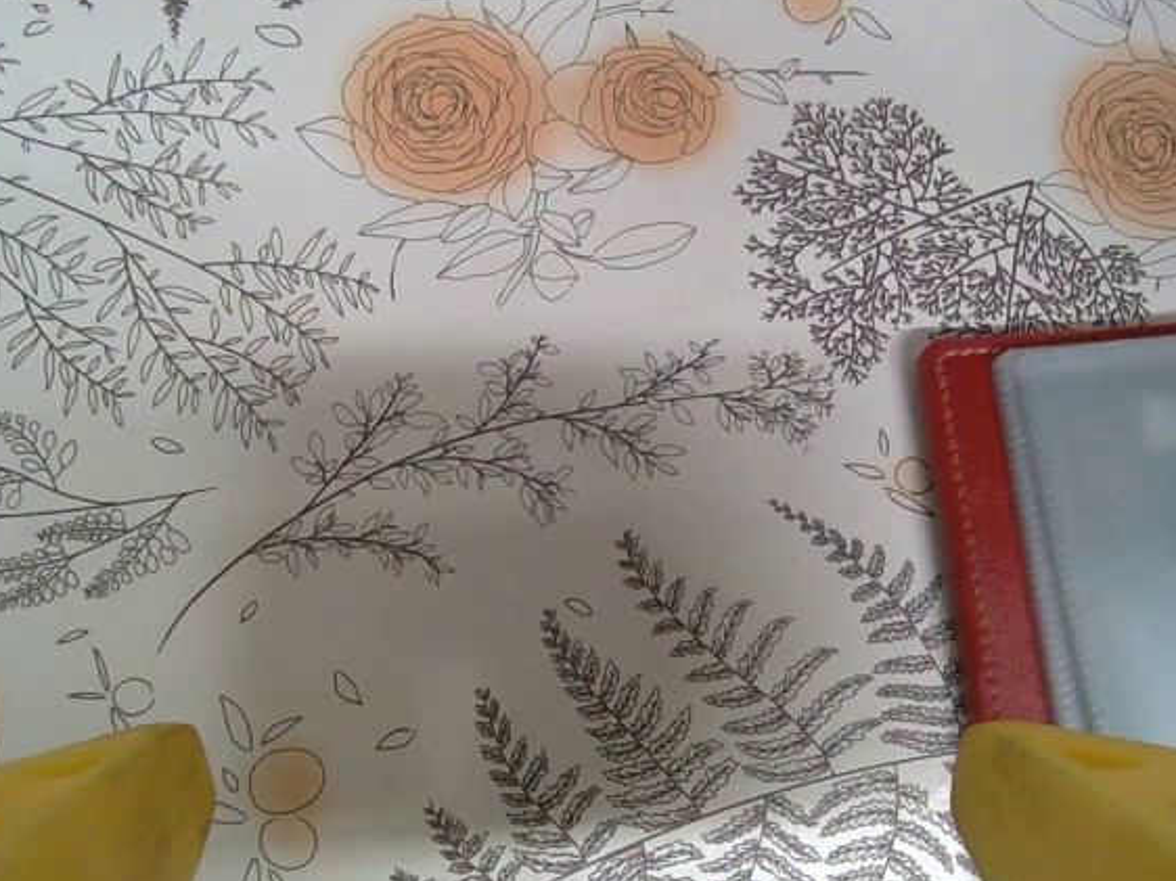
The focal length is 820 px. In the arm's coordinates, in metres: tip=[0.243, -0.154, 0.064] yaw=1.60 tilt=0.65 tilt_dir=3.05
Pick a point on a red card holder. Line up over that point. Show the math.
Red card holder: pixel (982, 534)
Where the gripper would land: (584, 707)
Gap right in the image ≈ 0.073 m
Gap up in the image ≈ 0.029 m
Image right, in the arm's axes = (cos(yaw), sin(yaw)) = (cos(1.60), sin(1.60)) = (-0.029, 1.000)
Image up, in the arm's axes = (-sin(yaw), cos(yaw)) = (-1.000, -0.029)
Move = gap right · image right + gap up · image up = 0.073 · (-0.029, 1.000) + 0.029 · (-1.000, -0.029) = (-0.031, 0.072) m
Goal = tip + move = (0.243, -0.154) + (-0.031, 0.072) = (0.212, -0.082) m
Length of the move = √((-0.031)² + 0.072²) = 0.078 m
Lined up to begin with (within 0.02 m)? 0.078 ≥ 0.02, so no
